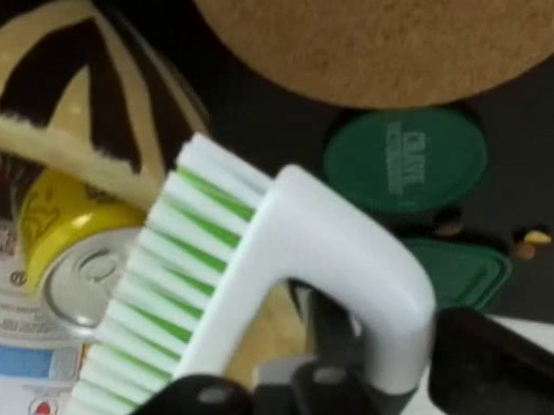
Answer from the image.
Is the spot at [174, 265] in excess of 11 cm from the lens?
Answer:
yes
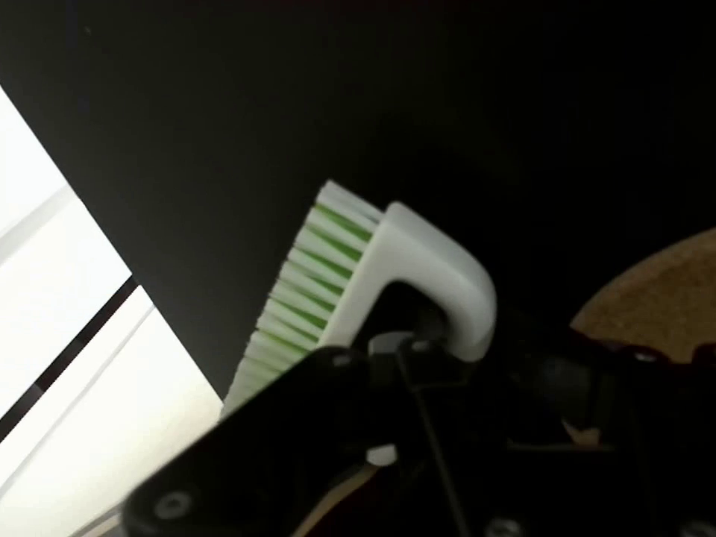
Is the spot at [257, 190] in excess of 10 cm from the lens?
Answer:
yes
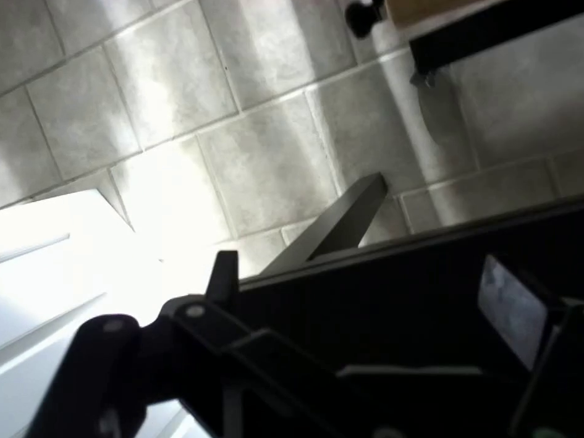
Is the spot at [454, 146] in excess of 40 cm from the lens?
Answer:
yes
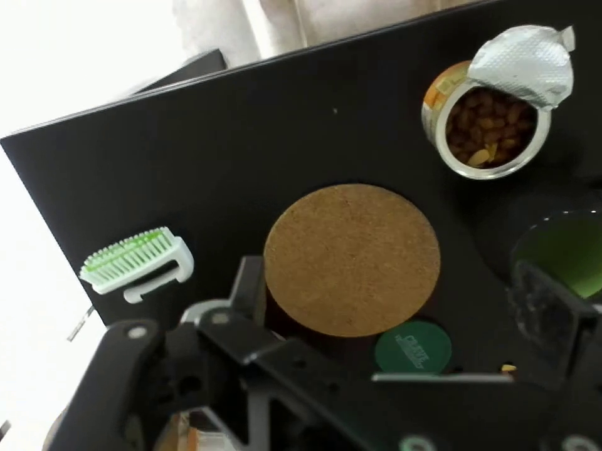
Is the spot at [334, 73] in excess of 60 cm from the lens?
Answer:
no
